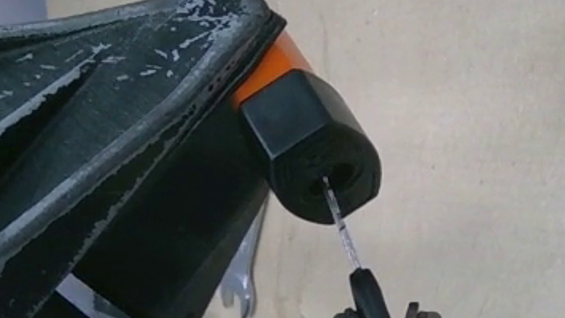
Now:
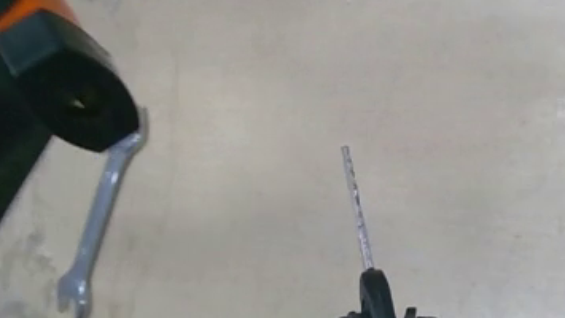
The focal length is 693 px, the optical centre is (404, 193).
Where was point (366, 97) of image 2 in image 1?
[559, 39]
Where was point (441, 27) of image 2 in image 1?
out of view
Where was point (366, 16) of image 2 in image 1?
out of view
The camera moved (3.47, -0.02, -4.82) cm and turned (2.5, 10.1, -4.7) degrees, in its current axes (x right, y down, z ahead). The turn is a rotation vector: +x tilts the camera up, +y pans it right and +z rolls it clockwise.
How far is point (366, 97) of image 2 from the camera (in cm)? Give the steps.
Same point in image 1: (559, 39)
Lens distortion: small
With the camera's turn undone = (559, 39) rotated by (-2.5, -10.1, 4.7) degrees = (444, 82)
Shift in x = 444 - 366 = 78 px
Pixels from centre = 444 - 404 = 40 px
Depth = (focal length * move right - pixels from centre * move ahead) / shift = (693 * 3.47 - 40 * (-4.82)) / 78 = (2404.71 - (-192.8)) / 78 = 2597.51 / 78 = 33.3 cm
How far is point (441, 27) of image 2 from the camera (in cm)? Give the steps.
Same point in image 1: out of view, so can't triangulate
Depth: about 30.6 cm
